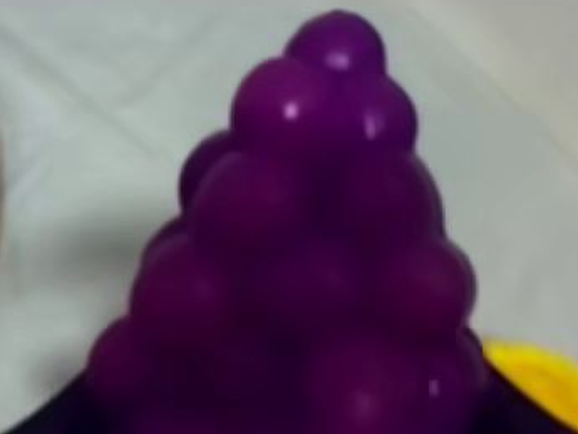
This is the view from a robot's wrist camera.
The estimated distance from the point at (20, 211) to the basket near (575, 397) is 31.5 cm.
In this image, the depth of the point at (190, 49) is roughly 39.6 cm.
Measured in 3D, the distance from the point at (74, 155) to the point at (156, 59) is 7.9 cm.
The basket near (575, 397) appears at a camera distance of 29.6 cm.
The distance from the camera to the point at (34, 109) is 36.5 cm.
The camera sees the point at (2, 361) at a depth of 32.6 cm.
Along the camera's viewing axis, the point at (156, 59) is 39.0 cm out.
